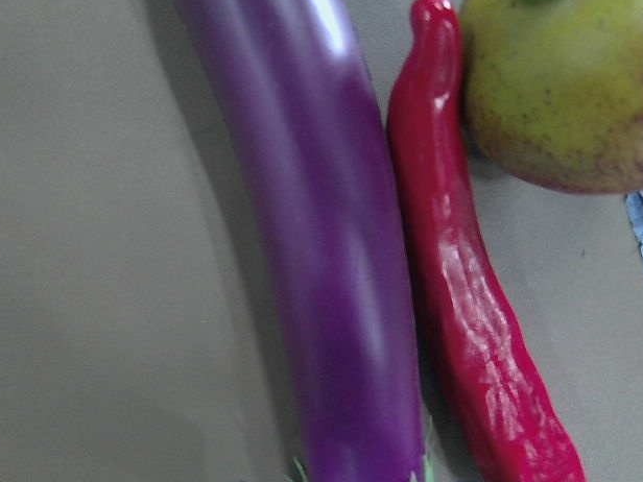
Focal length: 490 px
Operator: What's the length of the vector from the eggplant at (339, 249) to the fruit at (558, 85)?
Robot: 69 millimetres
Operator: Depth reading at point (403, 395)?
Robot: 141 millimetres
Operator: Depth reading at the fruit at (558, 85)?
Robot: 121 millimetres
Operator: How much distance separates the camera from the chili at (473, 304)?
Robot: 151 millimetres
Operator: Which of point (582, 382) and the eggplant at (339, 249) is the camera farther from?
Robot: point (582, 382)
Operator: What depth does the camera see point (240, 67) at?
Robot: 127 millimetres
Operator: Camera distance of point (296, 82)?
Robot: 124 millimetres
Operator: Where along the depth axis is point (195, 44), counting from the camera?
Robot: 137 millimetres
